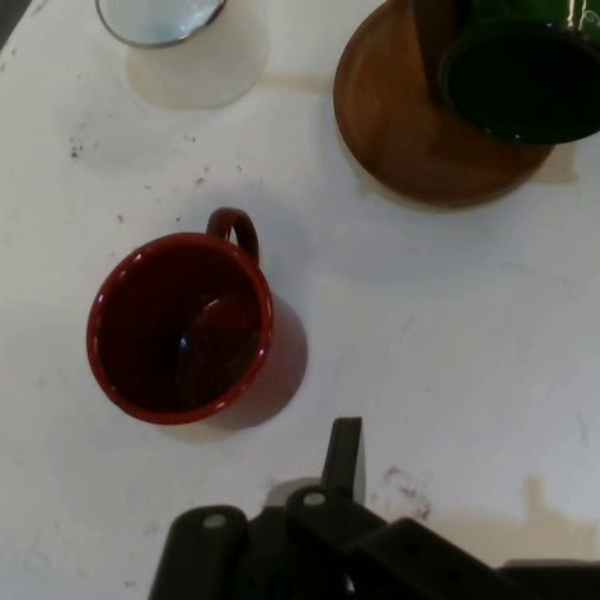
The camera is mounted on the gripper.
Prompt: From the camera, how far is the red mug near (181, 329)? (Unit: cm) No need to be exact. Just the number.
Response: 48

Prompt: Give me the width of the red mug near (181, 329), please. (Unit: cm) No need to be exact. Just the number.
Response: 10

